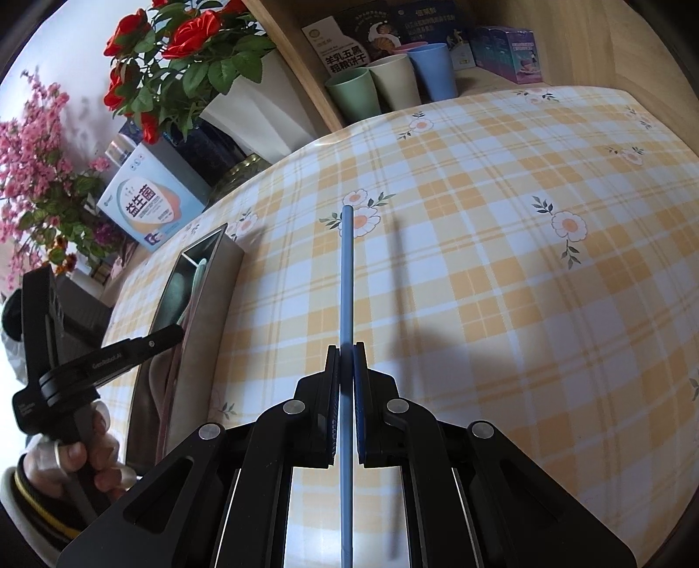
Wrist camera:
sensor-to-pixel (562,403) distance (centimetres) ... 9.5
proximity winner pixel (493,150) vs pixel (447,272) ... pixel (447,272)
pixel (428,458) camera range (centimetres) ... 5.6
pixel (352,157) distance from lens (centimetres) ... 30.5
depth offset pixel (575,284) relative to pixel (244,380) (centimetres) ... -7.3
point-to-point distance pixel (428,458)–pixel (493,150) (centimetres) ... 27.0
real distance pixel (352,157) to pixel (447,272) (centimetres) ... 21.2
